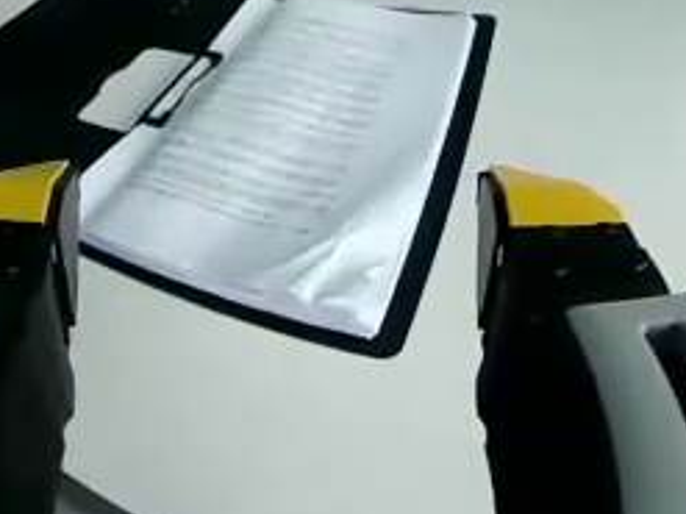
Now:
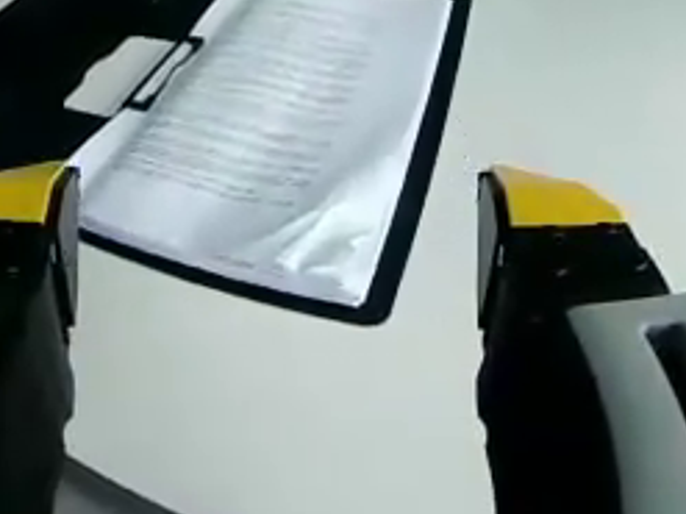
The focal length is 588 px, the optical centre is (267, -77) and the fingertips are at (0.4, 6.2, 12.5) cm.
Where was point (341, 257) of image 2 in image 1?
[357, 289]
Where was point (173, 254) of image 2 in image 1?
[185, 277]
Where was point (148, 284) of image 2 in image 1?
[159, 307]
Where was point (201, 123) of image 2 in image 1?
[217, 143]
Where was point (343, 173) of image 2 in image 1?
[361, 199]
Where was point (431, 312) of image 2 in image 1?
[441, 341]
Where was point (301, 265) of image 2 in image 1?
[315, 296]
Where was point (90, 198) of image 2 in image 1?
[101, 216]
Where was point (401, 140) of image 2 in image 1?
[421, 167]
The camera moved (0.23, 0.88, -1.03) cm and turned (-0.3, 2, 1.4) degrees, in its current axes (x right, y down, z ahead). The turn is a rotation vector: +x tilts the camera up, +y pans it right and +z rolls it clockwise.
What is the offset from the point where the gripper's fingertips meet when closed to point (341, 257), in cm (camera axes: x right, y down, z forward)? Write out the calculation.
Same point in image 1: (357, 289)
Lens distortion: too large to triangulate
Depth by eye ≈ 25.9 cm
Right of the camera ≈ 3.7 cm
Down from the camera ≈ 16.7 cm
Offset = (right, down, depth) − fingertips = (3.7, 16.7, 25.9) − (0.4, 6.2, 12.5) = (3.3, 10.5, 13.4) cm
Between the fingers? no
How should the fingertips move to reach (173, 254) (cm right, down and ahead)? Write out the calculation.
Same point in image 1: (185, 277)
Lens distortion: too large to triangulate
Depth by eye ≈ 28.3 cm
Right of the camera ≈ -5.1 cm
Down from the camera ≈ 18.1 cm
Offset = (right, down, depth) − fingertips = (-5.1, 18.1, 28.3) − (0.4, 6.2, 12.5) = (-5.5, 11.9, 15.8) cm
Between the fingers? no
